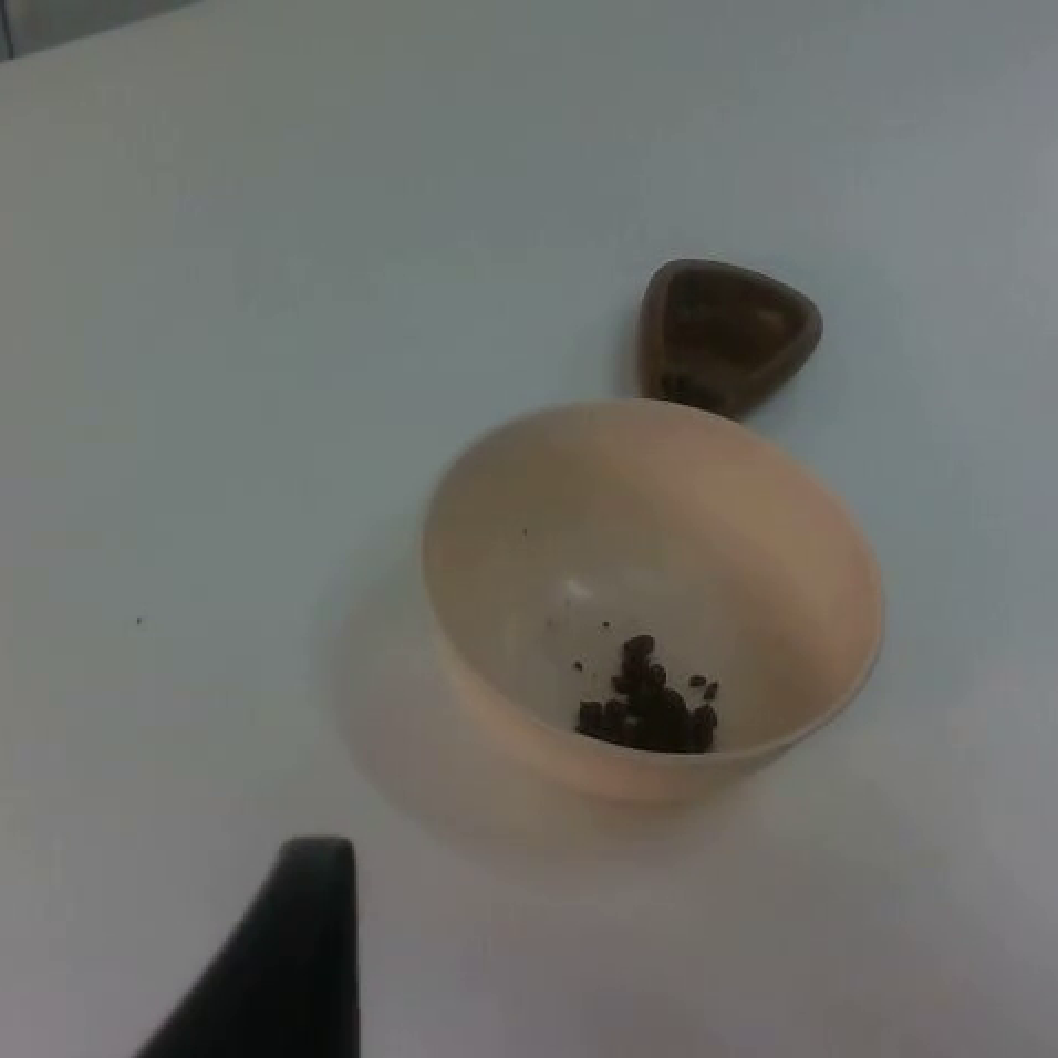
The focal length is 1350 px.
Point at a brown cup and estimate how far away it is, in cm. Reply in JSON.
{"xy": [733, 333], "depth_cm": 58.3}
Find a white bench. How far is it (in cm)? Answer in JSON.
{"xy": [76, 399], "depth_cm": 55.6}
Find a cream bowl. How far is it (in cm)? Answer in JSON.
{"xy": [654, 587], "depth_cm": 49.9}
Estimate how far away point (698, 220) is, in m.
0.657
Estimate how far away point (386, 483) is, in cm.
53.3
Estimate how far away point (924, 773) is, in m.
0.458
